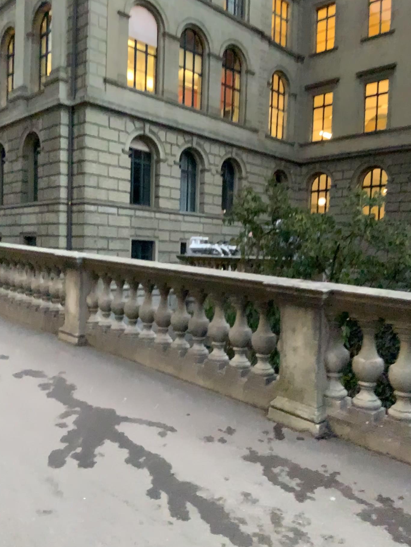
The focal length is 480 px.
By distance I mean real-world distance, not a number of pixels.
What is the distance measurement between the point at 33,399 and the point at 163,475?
61.2 inches

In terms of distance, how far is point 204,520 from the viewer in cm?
237

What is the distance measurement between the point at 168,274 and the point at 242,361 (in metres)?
1.14

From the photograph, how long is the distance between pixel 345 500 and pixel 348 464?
411 mm

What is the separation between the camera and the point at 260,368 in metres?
3.97

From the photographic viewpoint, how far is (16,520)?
2.28 meters

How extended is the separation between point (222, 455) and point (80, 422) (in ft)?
3.56

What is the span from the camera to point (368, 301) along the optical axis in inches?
124

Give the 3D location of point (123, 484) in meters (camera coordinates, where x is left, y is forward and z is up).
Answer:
(0.45, 2.65, -1.17)

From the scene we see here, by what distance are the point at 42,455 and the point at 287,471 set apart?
149 cm

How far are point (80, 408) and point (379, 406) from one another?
2183 mm

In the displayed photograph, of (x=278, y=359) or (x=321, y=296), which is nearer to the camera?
(x=321, y=296)

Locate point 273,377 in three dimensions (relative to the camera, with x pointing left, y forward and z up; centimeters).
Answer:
(-56, 392, -85)

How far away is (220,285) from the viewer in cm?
420

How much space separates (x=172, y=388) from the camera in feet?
13.9

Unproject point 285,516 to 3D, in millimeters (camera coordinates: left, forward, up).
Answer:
(-402, 2422, -1229)

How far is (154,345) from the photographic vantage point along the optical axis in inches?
190

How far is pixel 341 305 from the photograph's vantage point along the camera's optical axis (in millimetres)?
3316

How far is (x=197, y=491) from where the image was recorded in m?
2.62
